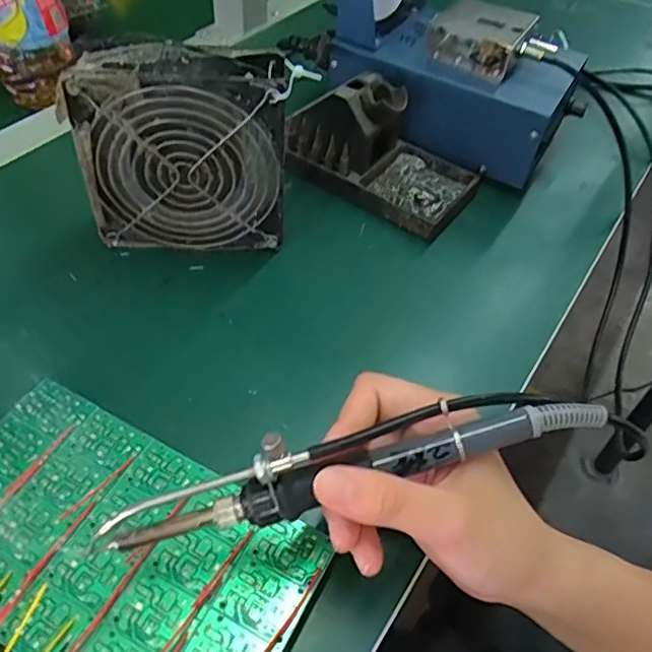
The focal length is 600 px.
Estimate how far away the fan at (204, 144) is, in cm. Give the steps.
Opposite edges: (59, 78), (322, 78)
Physical size across the line of sight ≈ 16.2 cm
Size in pixels = 322 - 59 = 263 px
Depth = focal length * physical size / size in pixels = 600 * 16.2 / 263 = 37.0 cm
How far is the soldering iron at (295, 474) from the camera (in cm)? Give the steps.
Opposite edges: (97, 536), (604, 409)
Physical size across the line of sight ≈ 20.2 cm
Size in pixels = sqrt((604 - 97)^2 + (536 - 409)^2) = 523 px
Depth = focal length * physical size / size in pixels = 600 * 20.2 / 523 = 23.2 cm
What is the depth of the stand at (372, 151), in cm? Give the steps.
Opposite edges: (293, 113), (470, 201)
Physical size across the line of sight ≈ 14.8 cm
Size in pixels = sqrt((470 - 293)^2 + (201 - 113)^2) = 198 px
Depth = focal length * physical size / size in pixels = 600 * 14.8 / 198 = 44.8 cm
